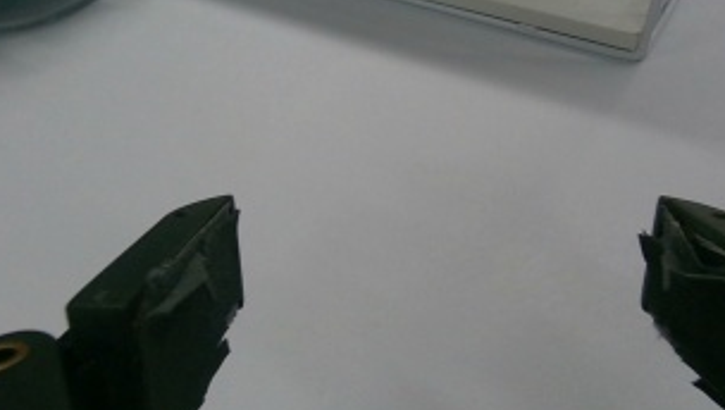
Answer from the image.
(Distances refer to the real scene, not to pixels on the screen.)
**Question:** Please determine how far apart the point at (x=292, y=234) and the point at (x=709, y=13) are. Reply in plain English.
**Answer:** Measured in 3D, the distance from the point at (x=292, y=234) to the point at (x=709, y=13) is 24.6 centimetres.

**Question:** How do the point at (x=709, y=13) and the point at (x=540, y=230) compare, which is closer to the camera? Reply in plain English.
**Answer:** Depth-wise, of the point at (x=709, y=13) and the point at (x=540, y=230), the nearer is the point at (x=540, y=230).

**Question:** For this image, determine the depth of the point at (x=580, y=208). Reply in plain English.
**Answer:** Judging by eye, the point at (x=580, y=208) is 20.4 centimetres from the camera.

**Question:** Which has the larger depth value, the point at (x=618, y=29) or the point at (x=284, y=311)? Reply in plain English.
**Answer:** Checking the point at (x=618, y=29) against the point at (x=284, y=311), the farther from the camera turns out to be the point at (x=618, y=29).

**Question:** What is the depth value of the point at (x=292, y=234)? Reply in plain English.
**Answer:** The range from the camera to the point at (x=292, y=234) is 22.0 centimetres.

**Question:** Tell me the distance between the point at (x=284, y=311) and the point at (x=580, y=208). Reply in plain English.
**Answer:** From the point at (x=284, y=311) to the point at (x=580, y=208) it is 12.3 centimetres.

